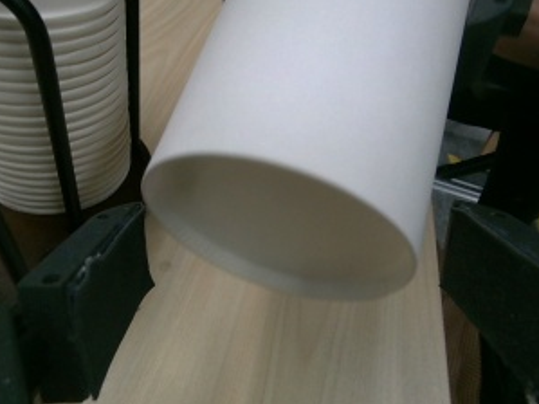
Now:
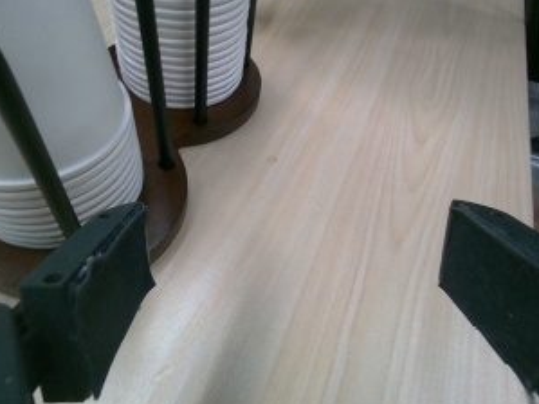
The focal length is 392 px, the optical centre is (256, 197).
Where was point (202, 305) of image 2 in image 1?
out of view
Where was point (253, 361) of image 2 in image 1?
out of view
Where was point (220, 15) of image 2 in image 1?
[85, 117]
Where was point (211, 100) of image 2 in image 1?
[87, 202]
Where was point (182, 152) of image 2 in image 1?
hidden
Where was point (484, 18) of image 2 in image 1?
hidden
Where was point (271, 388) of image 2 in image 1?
out of view
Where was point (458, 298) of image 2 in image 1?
on the gripper
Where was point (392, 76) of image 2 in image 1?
hidden
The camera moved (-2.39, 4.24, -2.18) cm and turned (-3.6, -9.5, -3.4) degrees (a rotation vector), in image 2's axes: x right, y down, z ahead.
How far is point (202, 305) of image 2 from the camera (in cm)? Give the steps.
In image 1: out of view, so can't triangulate
Depth by eye ≈ 16.7 cm
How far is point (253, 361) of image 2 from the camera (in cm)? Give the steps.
In image 1: out of view, so can't triangulate
Depth by eye ≈ 15.5 cm
